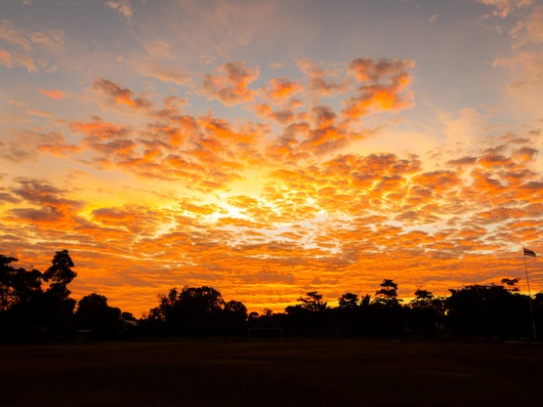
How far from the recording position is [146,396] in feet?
56.3

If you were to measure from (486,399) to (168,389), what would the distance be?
1259cm

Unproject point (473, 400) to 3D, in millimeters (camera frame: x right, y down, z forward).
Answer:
(7290, 7144, 15945)

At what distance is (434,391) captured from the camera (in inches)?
708

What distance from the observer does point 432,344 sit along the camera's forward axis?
70839 millimetres

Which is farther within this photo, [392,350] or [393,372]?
[392,350]

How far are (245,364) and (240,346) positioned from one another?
110 ft

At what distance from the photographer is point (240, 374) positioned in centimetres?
2486

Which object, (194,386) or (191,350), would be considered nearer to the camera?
(194,386)

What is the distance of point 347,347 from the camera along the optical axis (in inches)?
2243

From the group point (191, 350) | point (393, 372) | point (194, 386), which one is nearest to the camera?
point (194, 386)

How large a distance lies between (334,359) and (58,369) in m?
20.2

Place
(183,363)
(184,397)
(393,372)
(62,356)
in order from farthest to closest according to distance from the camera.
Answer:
(62,356) > (183,363) > (393,372) > (184,397)

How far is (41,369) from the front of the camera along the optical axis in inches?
1139

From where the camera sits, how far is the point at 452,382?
21017mm

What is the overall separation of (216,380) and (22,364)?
764 inches

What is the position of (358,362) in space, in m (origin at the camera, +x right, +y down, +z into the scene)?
(6.41, 11.70, 32.49)

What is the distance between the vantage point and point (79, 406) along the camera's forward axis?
50.0 feet

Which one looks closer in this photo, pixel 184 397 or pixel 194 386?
pixel 184 397

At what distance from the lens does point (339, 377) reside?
23.0 m

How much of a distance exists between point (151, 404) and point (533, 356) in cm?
3722

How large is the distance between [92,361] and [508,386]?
29.6m

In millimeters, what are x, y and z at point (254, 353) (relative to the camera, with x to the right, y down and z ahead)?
(-1751, 15502, 45706)
